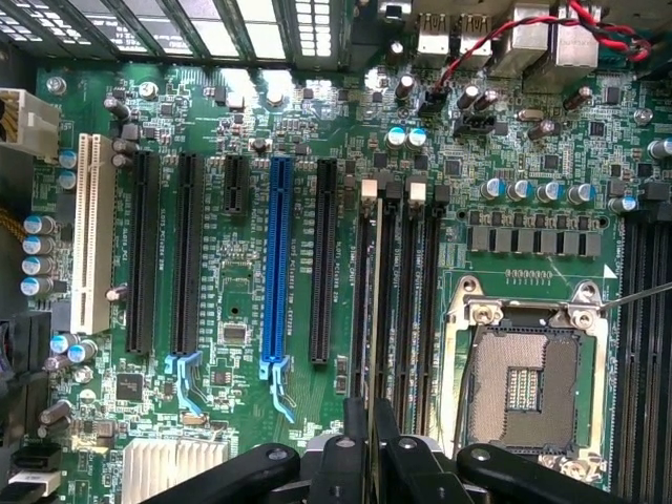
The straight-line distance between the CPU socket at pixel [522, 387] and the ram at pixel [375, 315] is 0.077 m.
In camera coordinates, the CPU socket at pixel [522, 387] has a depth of 0.190 m.
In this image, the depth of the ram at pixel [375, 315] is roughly 0.188 m.
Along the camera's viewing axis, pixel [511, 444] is 0.190 m out.
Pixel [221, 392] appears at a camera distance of 0.191 m.
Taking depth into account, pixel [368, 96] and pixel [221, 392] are 0.153 m apart.
